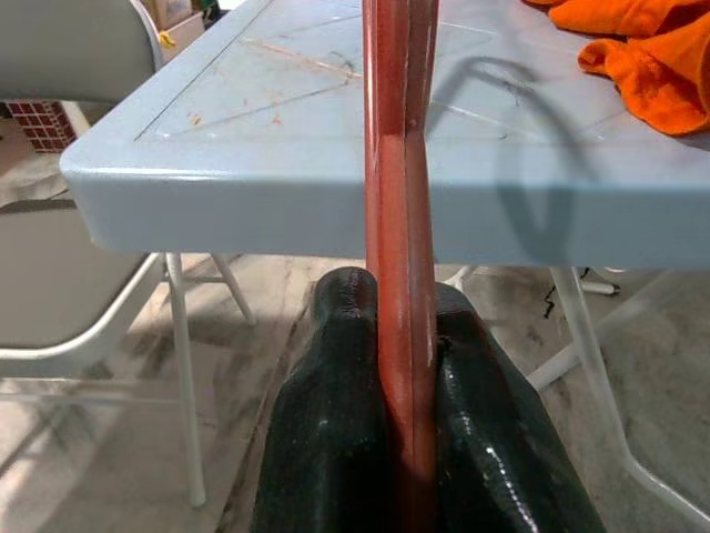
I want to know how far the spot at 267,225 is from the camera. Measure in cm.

~19.2cm

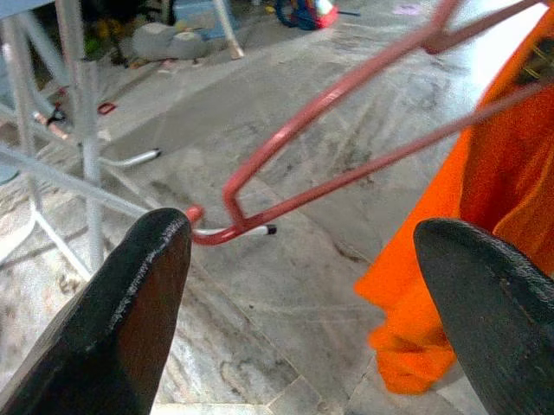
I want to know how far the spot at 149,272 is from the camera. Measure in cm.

~6.9cm

